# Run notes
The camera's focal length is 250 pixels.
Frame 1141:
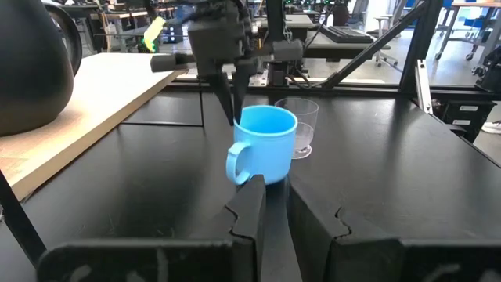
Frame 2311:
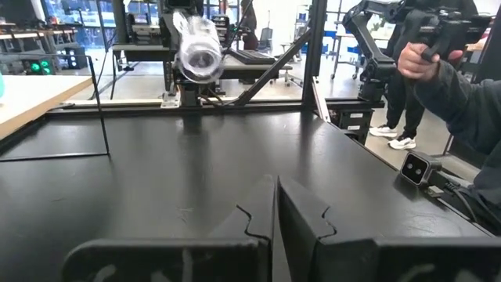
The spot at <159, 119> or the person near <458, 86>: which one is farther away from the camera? the spot at <159, 119>
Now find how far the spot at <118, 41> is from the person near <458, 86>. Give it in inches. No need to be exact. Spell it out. fifty inches
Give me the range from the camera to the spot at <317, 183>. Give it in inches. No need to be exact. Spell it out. seventeen inches
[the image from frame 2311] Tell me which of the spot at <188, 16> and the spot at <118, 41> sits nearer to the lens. the spot at <188, 16>
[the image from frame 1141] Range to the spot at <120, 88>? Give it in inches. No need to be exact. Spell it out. twelve inches
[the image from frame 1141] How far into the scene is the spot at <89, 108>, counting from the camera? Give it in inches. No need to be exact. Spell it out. ten inches
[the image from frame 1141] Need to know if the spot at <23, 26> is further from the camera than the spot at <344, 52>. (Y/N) N
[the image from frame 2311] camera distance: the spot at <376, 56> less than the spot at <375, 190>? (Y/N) N
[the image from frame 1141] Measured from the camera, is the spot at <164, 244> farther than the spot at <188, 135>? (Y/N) N
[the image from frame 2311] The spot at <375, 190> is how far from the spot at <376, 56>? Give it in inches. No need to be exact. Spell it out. twenty-two inches
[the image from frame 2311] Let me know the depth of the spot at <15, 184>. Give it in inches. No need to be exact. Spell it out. fifteen inches
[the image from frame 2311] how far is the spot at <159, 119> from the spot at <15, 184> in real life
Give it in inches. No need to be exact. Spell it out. thirteen inches
